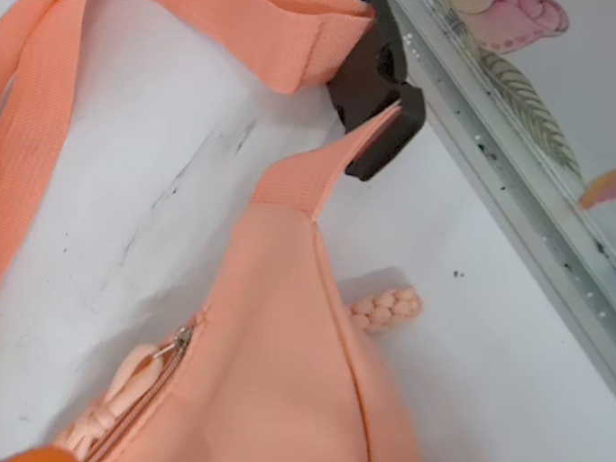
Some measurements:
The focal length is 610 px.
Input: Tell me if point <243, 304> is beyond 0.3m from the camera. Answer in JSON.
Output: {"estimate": false}
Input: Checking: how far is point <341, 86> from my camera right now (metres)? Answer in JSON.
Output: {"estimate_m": 0.275}
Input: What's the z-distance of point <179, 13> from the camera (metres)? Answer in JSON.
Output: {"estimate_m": 0.288}
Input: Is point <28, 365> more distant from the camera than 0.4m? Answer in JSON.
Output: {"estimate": false}
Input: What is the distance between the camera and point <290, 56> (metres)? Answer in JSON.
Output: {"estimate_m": 0.268}
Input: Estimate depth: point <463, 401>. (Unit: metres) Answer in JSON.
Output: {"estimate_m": 0.280}
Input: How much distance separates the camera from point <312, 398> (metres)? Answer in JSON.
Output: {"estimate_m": 0.213}
